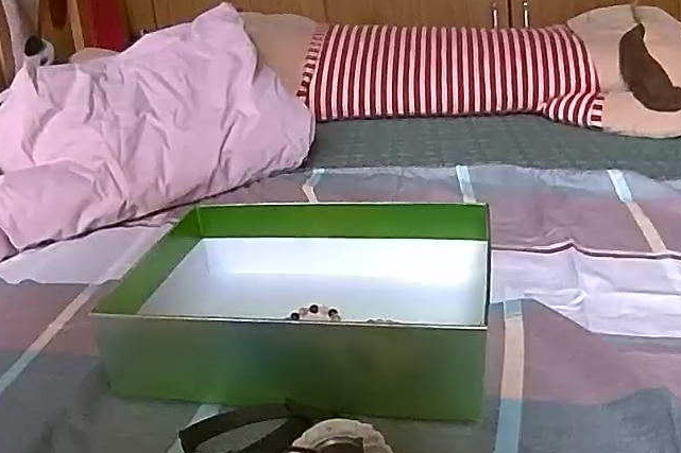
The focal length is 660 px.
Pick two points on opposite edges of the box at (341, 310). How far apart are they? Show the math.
Actual span ≈ 31.0 cm
Opposite edges: (95, 307), (487, 312)
Span in the image = √((487 - 95)² + (312 - 307)²) = 392 px
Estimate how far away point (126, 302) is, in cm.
49.7
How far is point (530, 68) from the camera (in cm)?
101.8
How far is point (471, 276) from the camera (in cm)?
55.9
